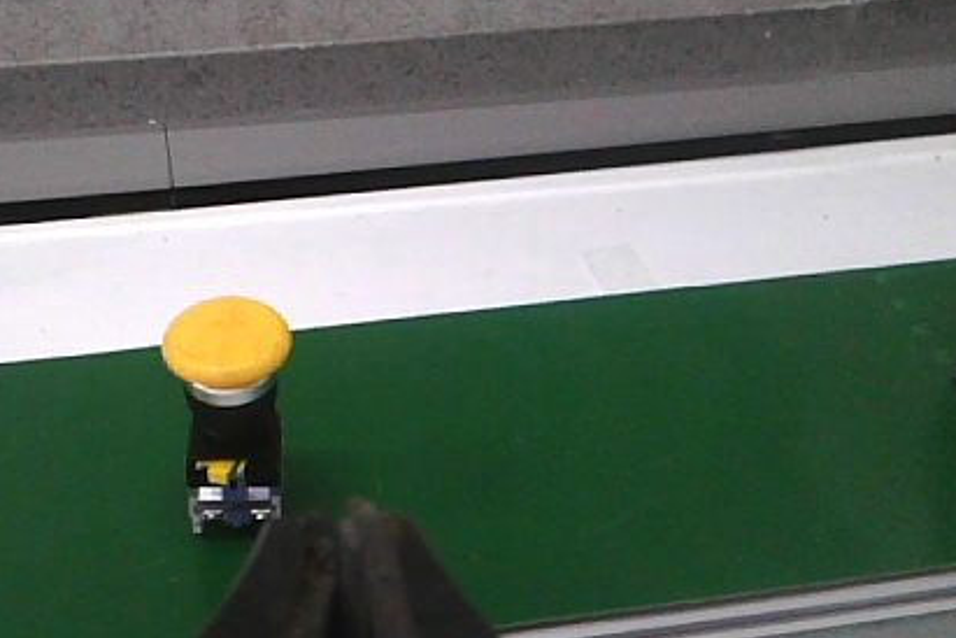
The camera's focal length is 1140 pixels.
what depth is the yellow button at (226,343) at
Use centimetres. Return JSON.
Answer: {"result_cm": 34.3}
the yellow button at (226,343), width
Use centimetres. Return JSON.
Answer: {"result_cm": 3.8}
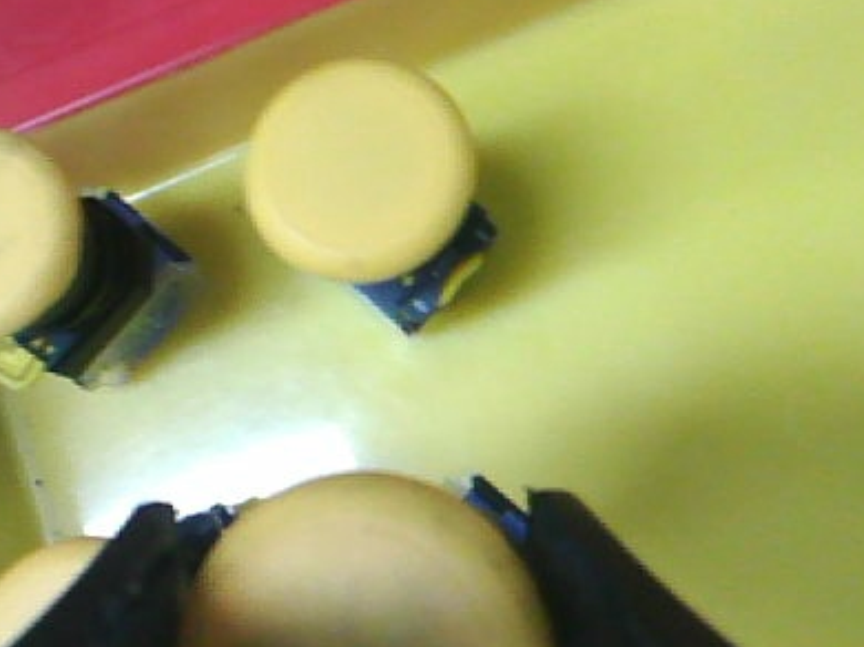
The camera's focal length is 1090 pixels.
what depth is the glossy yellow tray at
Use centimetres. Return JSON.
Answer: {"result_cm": 24.9}
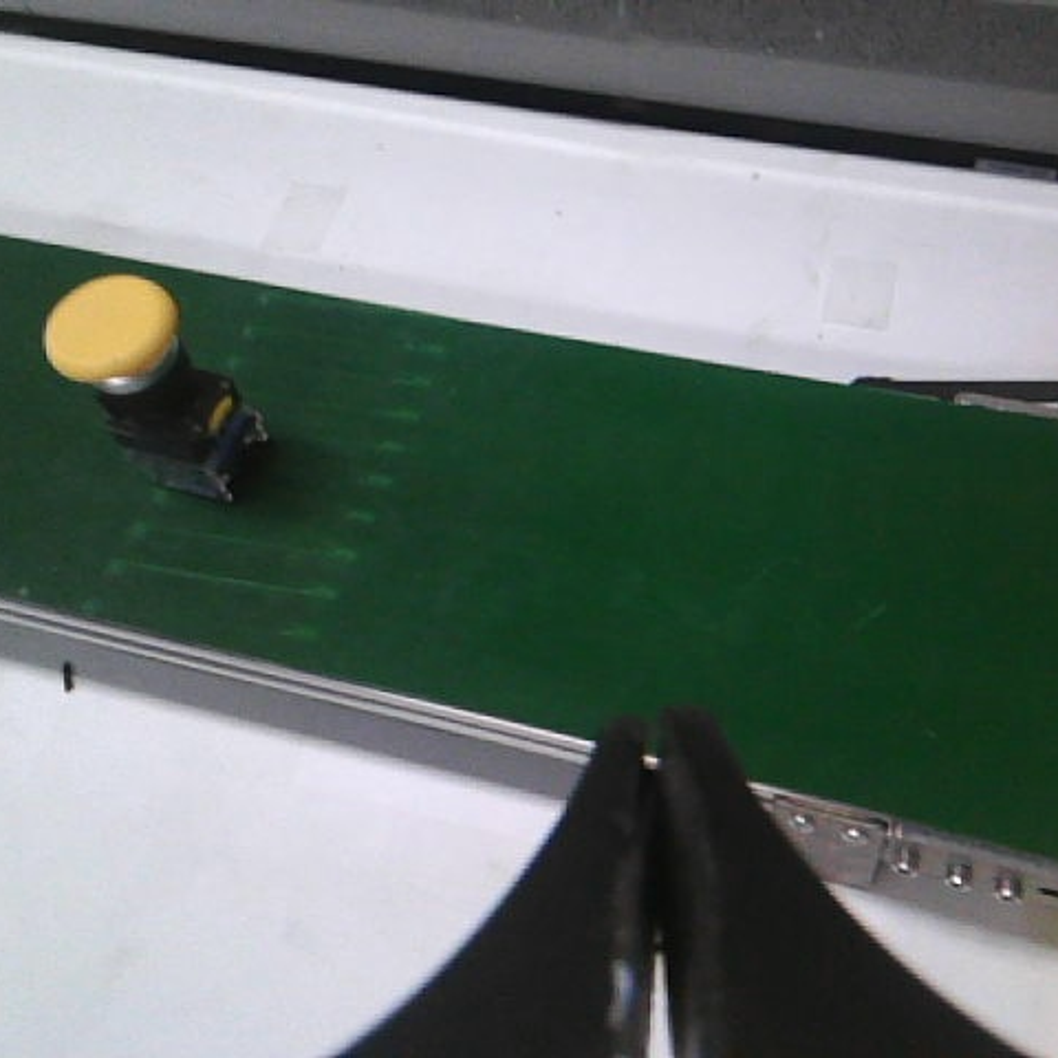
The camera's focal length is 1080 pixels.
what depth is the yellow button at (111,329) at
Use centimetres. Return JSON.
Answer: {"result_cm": 32.8}
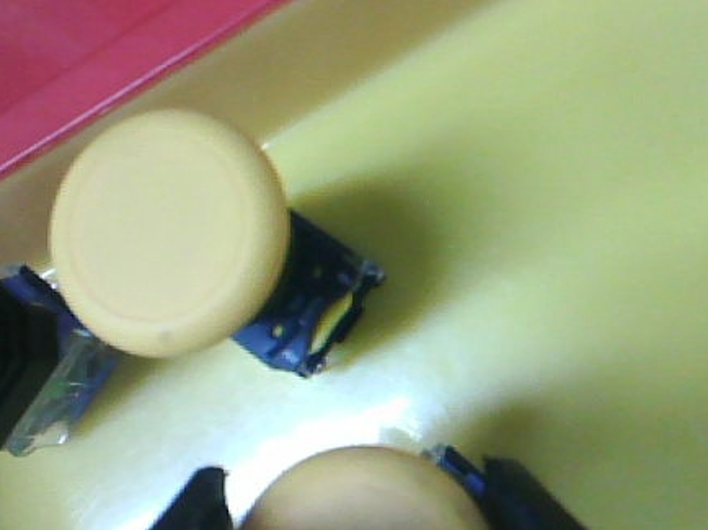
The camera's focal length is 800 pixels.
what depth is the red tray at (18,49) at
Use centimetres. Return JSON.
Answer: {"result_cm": 22.2}
